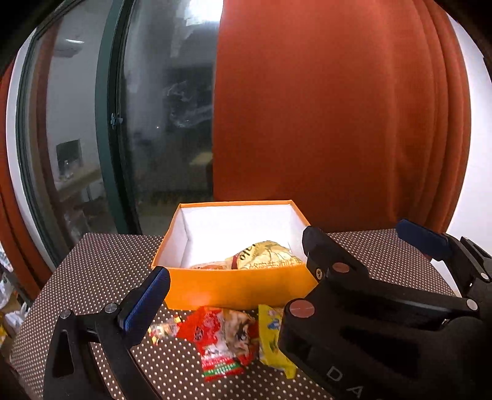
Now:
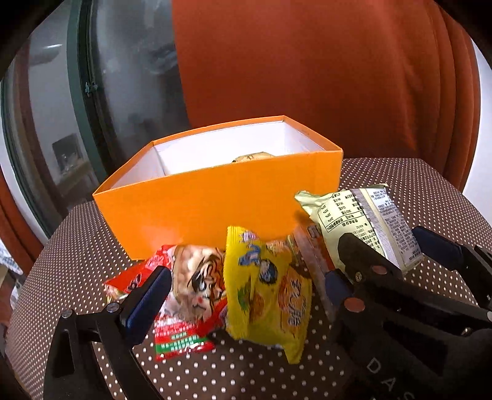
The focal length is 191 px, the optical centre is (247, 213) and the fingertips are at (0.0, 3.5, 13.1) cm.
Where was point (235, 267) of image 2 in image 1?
[266, 329]
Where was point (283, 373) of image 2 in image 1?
[284, 384]
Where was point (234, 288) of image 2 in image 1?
[267, 341]
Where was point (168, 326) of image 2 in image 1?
[211, 359]
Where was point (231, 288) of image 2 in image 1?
[265, 341]
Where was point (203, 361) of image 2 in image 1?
[236, 379]
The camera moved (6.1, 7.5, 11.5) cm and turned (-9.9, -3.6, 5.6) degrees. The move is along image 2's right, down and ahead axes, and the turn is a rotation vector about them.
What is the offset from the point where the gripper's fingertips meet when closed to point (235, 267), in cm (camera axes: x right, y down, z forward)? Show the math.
Same point in image 1: (266, 329)
Lens distortion: too large to triangulate
Depth ≈ 12.7 cm
Right of the camera = (x − centre x) × depth ÷ focal length = (235 − 247) × 12.7 ÷ 191 = -0.8 cm
Down from the camera = (y − centre y) × depth ÷ focal length = (267 − 213) × 12.7 ÷ 191 = 3.6 cm
Offset = (right, down, depth) − fingertips = (-0.8, 3.6, 12.7) − (0.0, 3.5, 13.1) = (-0.8, 0.1, -0.4) cm
Would closing now pinch that exact spot? yes
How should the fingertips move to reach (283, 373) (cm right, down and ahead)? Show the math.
Same point in image 1: (284, 384)
Lens distortion: too large to triangulate
Depth ≈ 12.0 cm
Right of the camera ≈ 3.1 cm
Down from the camera ≈ 13.7 cm
Offset = (right, down, depth) − fingertips = (3.1, 13.7, 12.0) − (0.0, 3.5, 13.1) = (3.1, 10.2, -1.1) cm
Would closing now pinch that exact spot? no
